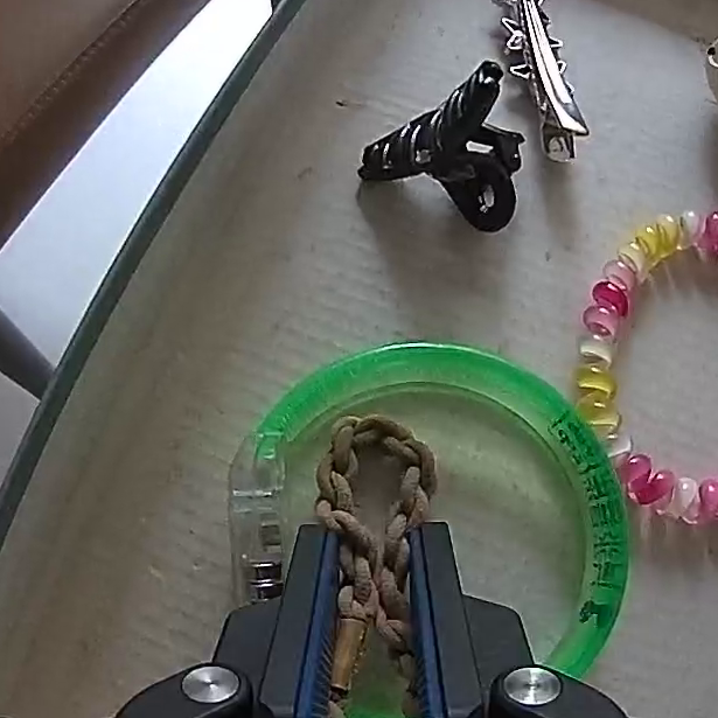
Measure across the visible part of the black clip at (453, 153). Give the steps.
Actual size ≈ 3.0 cm
Edge pixels: (424, 113), (505, 225)
Size in pixels = sqrt((505 - 424)^2 + (225 - 113)^2) = 138 px
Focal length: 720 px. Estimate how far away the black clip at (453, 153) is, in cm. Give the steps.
Distance from the camera = focal length * actual size / size in pixels = 720 * 3.0 / 138 = 15.7 cm
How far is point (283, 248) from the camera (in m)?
0.156
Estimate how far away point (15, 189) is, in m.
0.332
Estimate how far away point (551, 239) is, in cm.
16.0
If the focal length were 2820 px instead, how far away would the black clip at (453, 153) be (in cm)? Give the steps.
Distance from the camera = focal length * actual size / size in pixels = 2820 * 3.0 / 138 = 61.3 cm
